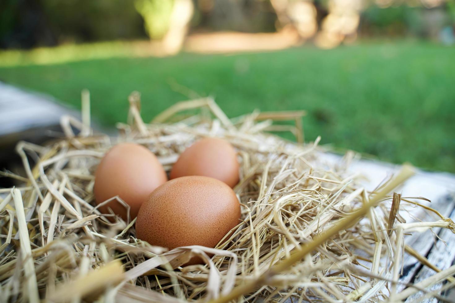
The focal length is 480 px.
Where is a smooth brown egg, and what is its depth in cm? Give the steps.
Location: (188, 214)
Opposite edges: (136, 225), (239, 203)
Apparent size = sqrt((239 - 136)^2 + (225 - 203)^2) = 105 px
Real size: about 5.4 cm
Distance from the camera = focal length * real size / apparent size = 480 * 5.4 / 105 = 24.7 cm
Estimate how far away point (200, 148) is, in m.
0.30
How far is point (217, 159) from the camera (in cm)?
29.6
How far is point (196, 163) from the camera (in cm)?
29.4
